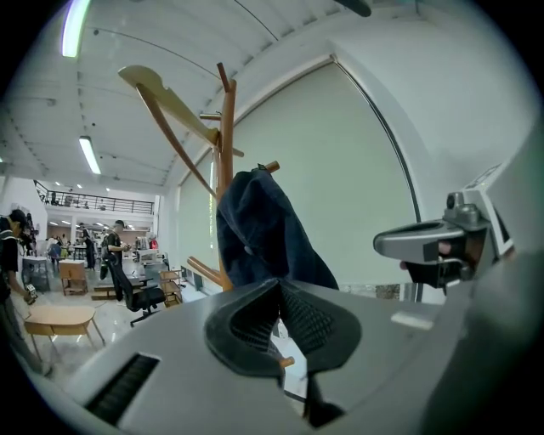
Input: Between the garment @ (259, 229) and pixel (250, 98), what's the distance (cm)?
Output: 158.3 cm.
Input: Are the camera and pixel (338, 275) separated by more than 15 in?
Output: Yes.
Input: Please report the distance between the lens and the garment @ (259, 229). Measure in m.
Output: 0.150 m.
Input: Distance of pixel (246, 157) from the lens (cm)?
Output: 116.1 cm.
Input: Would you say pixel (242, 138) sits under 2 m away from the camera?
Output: Yes.
